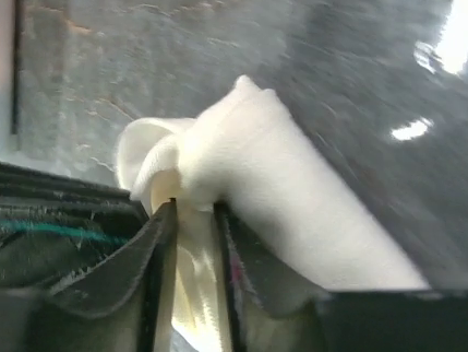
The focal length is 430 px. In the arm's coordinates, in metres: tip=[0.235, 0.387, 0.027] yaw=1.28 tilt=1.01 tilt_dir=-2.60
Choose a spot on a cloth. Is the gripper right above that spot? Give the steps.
Cloth: pixel (243, 155)
Going straight down, the gripper lands at: (194, 213)
Gap right in the picture ≈ 0.030 m
Gap up in the picture ≈ 0.028 m
Picture right, in the arm's axes = (cos(yaw), sin(yaw)) = (cos(1.28), sin(1.28)) = (0.287, 0.958)
Picture up, in the arm's axes = (-sin(yaw), cos(yaw)) = (-0.958, 0.287)
Move = gap right * picture right + gap up * picture up = 0.030 * (0.287, 0.958) + 0.028 * (-0.958, 0.287) = (-0.018, 0.037) m
Target = tip + move = (0.235, 0.387) + (-0.018, 0.037) = (0.217, 0.424) m
Length of the move = sqrt((-0.018)^2 + 0.037^2) = 0.041 m
Lined up (within 0.02 m)? 0.041 >= 0.02, so no
